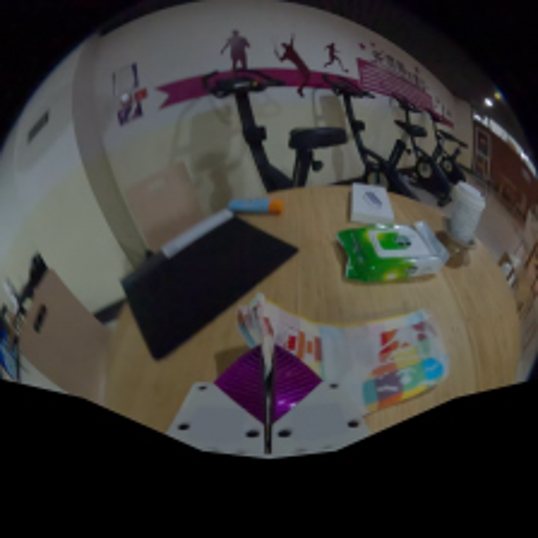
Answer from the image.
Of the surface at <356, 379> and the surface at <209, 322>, the surface at <356, 379> is higher.
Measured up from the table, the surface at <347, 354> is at 20mm.
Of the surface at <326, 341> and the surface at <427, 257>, the surface at <326, 341> is lower.
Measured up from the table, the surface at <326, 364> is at 21mm.
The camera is 261mm above the table.
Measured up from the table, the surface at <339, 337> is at 18mm.
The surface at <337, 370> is 22mm above the table.
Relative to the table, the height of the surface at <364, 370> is 21mm.
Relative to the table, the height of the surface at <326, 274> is 0mm.
